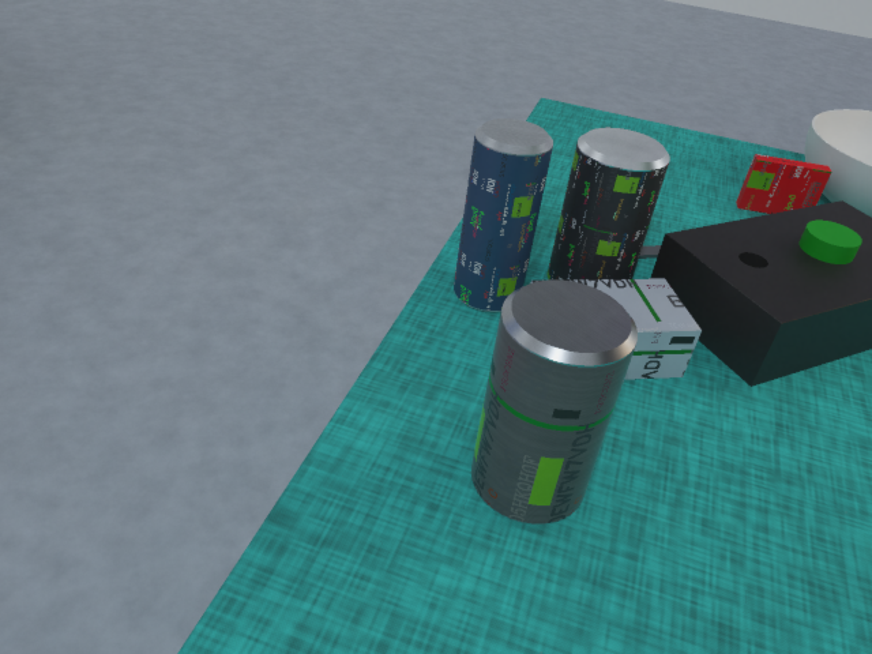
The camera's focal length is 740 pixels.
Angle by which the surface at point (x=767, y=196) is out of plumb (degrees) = 0
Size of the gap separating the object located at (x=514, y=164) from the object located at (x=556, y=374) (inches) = 5.0
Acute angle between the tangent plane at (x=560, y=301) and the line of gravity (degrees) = 90
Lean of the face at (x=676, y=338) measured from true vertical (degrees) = 1
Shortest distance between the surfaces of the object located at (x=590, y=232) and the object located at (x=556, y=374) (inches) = 6.2
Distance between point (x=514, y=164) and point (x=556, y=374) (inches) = 7.5
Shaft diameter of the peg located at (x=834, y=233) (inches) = 1.6
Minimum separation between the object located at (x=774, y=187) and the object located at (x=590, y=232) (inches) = 8.2
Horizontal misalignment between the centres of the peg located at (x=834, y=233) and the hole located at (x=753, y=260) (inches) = 2.8
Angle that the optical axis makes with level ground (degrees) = 37
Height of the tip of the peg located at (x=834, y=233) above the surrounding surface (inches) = 0.6
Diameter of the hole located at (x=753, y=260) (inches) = 0.8
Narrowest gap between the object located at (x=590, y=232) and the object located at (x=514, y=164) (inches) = 1.1
